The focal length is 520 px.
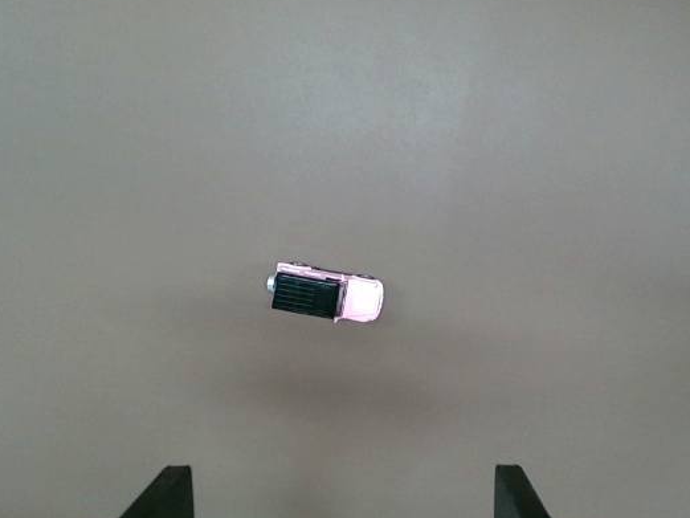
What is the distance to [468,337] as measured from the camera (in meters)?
0.615

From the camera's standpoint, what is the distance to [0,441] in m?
0.666

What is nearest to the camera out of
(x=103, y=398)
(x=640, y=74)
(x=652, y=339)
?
(x=640, y=74)

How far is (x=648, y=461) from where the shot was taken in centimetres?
62.5

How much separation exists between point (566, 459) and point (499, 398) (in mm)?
124

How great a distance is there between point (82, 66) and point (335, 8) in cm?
28.8

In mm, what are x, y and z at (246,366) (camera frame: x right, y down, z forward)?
(-120, 133, 635)

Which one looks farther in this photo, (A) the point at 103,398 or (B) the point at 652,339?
(A) the point at 103,398

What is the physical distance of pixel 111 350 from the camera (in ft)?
2.103

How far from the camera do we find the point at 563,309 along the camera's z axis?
0.604 metres

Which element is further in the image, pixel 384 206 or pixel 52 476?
pixel 52 476

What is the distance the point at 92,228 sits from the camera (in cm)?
62.1

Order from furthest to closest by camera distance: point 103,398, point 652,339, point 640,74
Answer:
point 103,398 > point 652,339 > point 640,74

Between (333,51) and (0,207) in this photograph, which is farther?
(0,207)

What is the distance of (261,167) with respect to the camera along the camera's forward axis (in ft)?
1.970

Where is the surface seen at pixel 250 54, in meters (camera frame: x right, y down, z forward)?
(-0.103, -0.225, 0.583)

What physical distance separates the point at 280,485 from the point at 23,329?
1.217 ft

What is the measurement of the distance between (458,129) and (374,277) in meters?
0.196

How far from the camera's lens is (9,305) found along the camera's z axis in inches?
25.16

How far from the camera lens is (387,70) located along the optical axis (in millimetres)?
577

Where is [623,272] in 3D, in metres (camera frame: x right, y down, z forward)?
(0.334, 0.016, 0.594)

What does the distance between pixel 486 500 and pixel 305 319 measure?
335 millimetres

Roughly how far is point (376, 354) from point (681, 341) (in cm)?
37.7
